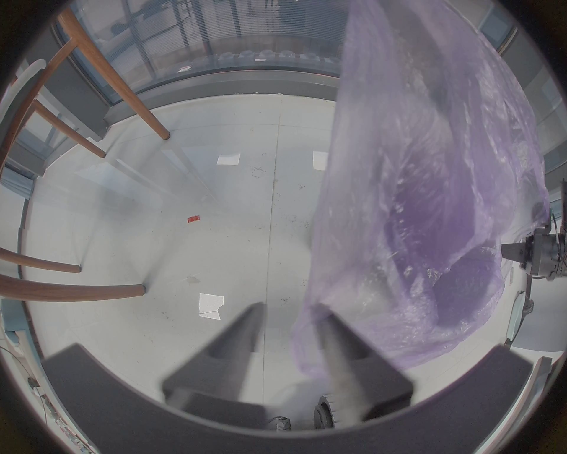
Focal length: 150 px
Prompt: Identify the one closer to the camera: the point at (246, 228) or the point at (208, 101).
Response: the point at (246, 228)

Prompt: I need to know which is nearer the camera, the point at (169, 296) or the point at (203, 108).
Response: Should be the point at (169, 296).

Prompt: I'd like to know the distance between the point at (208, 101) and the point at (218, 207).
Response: Looks like 0.398 m.

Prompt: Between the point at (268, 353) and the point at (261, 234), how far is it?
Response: Roughly 0.257 m.

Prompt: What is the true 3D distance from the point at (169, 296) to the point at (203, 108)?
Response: Approximately 0.553 m.

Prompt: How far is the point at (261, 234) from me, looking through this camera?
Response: It's 0.326 m away.

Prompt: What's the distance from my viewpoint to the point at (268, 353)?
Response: Somewhere near 0.269 m.

